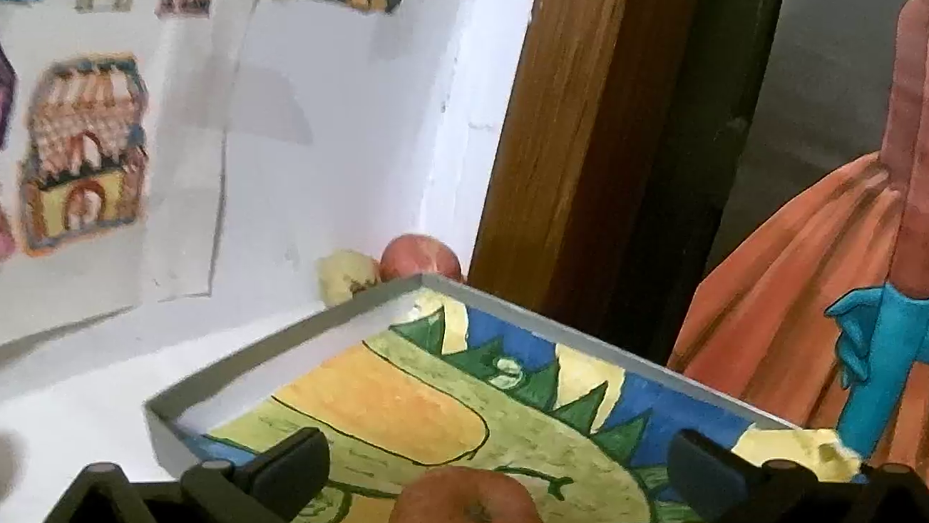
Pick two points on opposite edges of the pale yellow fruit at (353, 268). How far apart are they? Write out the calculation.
True size ≈ 4.8 cm
Opposite edges: (319, 286), (374, 258)
Apparent size = √((374 − 319)² + (286 − 258)²) = 62 px
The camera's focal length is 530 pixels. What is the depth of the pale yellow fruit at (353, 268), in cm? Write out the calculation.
Distance = focal length × true size ÷ apparent size = 530 × 4.8 ÷ 62 = 41.0 cm
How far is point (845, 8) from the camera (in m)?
0.424
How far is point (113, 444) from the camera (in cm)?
21.3
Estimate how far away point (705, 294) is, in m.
0.598
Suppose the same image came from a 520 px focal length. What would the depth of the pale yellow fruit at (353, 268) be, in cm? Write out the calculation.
Distance = focal length × true size ÷ apparent size = 520 × 4.8 ÷ 62 = 40.3 cm
